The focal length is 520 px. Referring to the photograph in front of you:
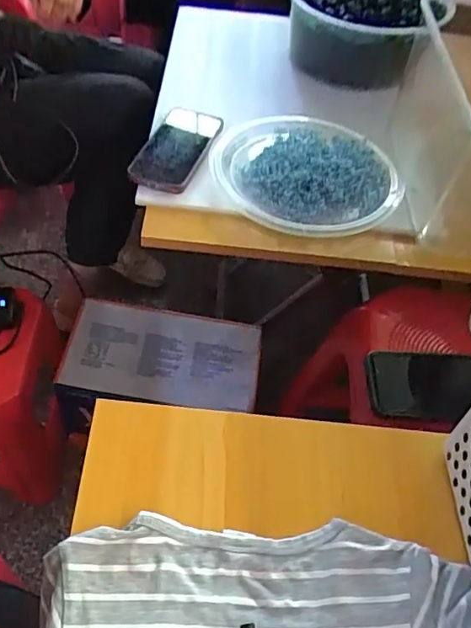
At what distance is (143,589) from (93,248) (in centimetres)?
74.0

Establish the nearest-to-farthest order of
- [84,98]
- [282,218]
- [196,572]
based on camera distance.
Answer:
[196,572], [282,218], [84,98]

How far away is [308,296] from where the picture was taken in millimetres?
947

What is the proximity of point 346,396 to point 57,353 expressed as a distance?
1.611ft

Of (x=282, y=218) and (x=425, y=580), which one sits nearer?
(x=425, y=580)

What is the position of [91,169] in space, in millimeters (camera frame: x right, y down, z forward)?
(-233, -221, 855)

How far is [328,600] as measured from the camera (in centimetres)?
33.7

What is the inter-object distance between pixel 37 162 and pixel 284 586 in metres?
0.762

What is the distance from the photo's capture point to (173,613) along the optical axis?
12.43 inches

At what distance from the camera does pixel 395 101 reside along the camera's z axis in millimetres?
869

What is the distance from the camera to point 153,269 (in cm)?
126.8

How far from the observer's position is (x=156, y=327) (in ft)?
3.084

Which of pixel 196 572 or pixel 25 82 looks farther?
pixel 25 82

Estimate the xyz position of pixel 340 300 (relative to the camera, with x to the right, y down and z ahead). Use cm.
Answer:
(17.3, -1.2, 94.2)

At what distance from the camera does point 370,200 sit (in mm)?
705

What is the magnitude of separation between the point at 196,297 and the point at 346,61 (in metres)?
0.598

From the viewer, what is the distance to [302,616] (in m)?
0.327

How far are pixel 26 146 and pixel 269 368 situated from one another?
1.908ft

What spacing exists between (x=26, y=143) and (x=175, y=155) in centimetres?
27.9

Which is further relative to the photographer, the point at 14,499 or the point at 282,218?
the point at 14,499

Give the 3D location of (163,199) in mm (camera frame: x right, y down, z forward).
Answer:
(-94, -136, 676)

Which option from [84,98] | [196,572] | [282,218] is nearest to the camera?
[196,572]

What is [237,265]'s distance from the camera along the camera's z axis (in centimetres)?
128.1
